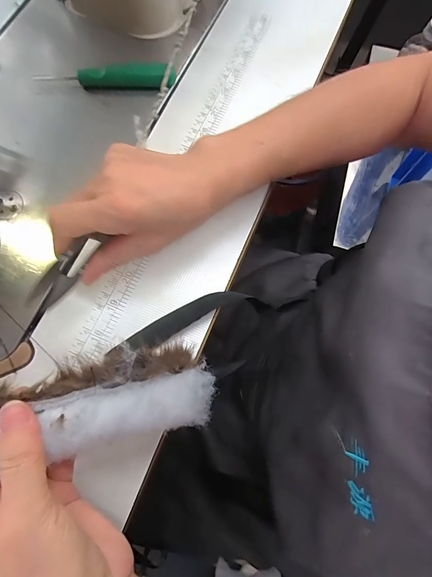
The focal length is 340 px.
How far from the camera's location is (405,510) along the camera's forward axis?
0.512 ft

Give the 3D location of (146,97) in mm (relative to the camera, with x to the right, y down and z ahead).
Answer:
(-66, -181, 319)

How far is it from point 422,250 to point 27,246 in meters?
0.278

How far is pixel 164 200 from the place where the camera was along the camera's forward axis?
0.212 metres

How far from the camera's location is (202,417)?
0.205 metres

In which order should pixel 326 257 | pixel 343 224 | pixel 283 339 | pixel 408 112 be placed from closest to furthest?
pixel 408 112
pixel 283 339
pixel 326 257
pixel 343 224

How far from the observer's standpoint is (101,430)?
0.582 ft

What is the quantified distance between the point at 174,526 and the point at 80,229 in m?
0.386

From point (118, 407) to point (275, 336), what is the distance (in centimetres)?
24.5

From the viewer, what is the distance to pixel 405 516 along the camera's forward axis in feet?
0.510

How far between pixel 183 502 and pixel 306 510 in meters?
0.233

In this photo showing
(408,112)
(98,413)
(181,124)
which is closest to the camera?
(98,413)

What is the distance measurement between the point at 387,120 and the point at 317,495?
273 mm

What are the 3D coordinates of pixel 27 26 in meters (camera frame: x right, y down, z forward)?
(-0.184, -0.255, 0.330)

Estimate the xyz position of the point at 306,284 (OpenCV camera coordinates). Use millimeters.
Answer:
(117, -5, 435)

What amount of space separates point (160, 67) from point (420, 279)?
27.7cm

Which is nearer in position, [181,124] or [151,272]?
[151,272]

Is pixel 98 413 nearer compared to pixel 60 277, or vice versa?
pixel 98 413

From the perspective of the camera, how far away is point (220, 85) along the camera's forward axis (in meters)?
0.327

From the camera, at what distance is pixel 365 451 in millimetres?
179

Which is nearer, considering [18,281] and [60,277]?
[60,277]

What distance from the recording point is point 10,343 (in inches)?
9.87

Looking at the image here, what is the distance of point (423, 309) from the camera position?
0.173 meters
